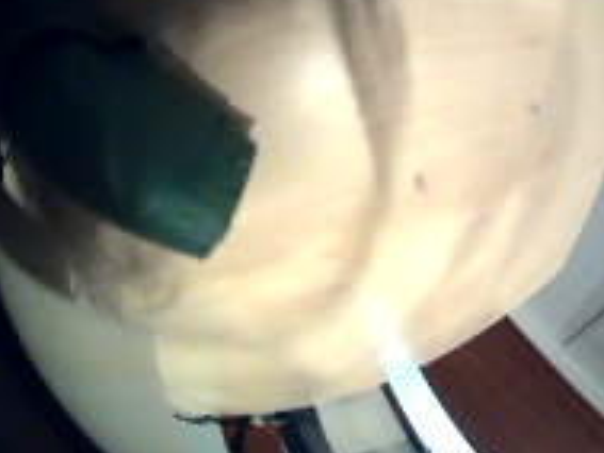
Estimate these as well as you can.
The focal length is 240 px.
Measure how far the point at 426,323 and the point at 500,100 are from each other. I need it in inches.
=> 6.2in
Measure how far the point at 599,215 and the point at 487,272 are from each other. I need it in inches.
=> 30.1in
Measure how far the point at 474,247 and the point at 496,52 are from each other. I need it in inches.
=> 3.9in
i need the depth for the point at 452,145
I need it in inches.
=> 2.6in
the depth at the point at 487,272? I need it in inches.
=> 5.2in
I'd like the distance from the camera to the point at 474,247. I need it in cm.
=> 10.8cm
